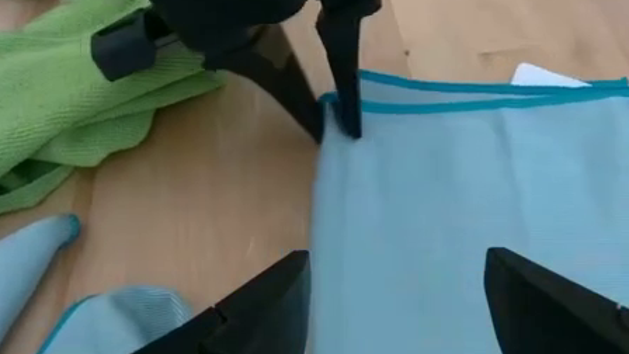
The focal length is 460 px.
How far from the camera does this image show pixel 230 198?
24.7 centimetres

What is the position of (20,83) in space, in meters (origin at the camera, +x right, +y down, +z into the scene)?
(-0.151, -0.048, 0.248)

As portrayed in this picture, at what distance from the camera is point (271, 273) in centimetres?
9.1

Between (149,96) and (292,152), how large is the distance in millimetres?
84

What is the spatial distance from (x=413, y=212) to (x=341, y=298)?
0.058 meters

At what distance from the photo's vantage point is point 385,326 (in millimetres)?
203

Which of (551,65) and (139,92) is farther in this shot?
(551,65)

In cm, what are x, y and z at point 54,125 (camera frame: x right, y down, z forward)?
(-12.7, -2.5, 23.4)

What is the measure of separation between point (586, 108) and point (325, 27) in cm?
16.6

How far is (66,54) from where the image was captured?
261mm

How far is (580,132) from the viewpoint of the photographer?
24.9 cm

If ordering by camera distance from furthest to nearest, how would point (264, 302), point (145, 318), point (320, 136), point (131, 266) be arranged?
point (320, 136) → point (131, 266) → point (145, 318) → point (264, 302)

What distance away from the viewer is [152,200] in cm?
25.0

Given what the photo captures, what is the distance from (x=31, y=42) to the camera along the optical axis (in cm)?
29.2

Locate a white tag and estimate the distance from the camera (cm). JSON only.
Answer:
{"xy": [551, 75], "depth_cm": 27.3}

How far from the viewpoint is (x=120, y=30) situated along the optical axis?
0.702ft

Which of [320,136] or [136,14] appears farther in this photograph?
[320,136]

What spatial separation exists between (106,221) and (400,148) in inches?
6.36
